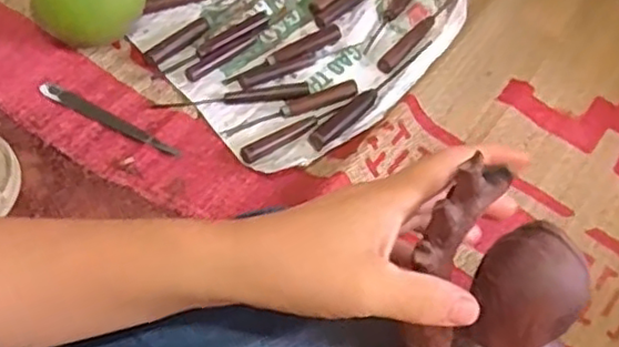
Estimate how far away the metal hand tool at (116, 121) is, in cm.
83.5
